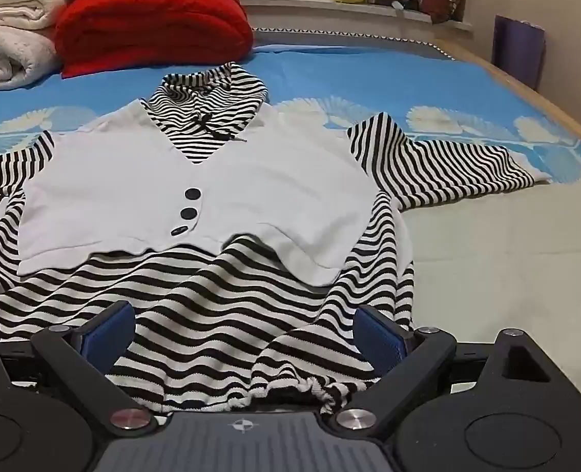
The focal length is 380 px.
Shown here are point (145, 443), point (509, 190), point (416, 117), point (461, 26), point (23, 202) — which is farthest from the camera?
point (461, 26)

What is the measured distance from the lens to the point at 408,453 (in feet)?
0.166

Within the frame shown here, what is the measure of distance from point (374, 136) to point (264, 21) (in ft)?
3.534

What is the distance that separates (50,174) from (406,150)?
21.99 inches

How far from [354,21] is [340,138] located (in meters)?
1.063

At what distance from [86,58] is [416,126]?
92.2 cm

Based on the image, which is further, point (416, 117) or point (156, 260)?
point (416, 117)

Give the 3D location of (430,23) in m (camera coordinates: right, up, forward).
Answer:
(0.632, 0.897, 1.401)

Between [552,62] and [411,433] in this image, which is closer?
[411,433]

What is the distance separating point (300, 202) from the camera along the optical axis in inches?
18.68

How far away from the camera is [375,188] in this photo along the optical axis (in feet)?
1.683

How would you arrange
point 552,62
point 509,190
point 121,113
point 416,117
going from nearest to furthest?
point 509,190 → point 121,113 → point 416,117 → point 552,62

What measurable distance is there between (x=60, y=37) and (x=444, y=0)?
1.471 meters

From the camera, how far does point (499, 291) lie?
38.3 centimetres

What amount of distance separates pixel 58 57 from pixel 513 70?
1.637m

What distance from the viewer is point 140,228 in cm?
41.6

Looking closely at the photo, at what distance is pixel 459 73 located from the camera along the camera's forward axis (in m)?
1.083

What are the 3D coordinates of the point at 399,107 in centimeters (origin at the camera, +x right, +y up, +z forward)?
(24.7, 27.8, 79.5)

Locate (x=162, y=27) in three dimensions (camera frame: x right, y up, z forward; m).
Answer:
(-0.336, 0.568, 0.895)

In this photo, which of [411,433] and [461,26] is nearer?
[411,433]

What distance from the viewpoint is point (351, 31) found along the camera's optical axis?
4.650ft

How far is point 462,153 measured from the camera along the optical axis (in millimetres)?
614

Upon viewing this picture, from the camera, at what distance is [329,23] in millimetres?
1395
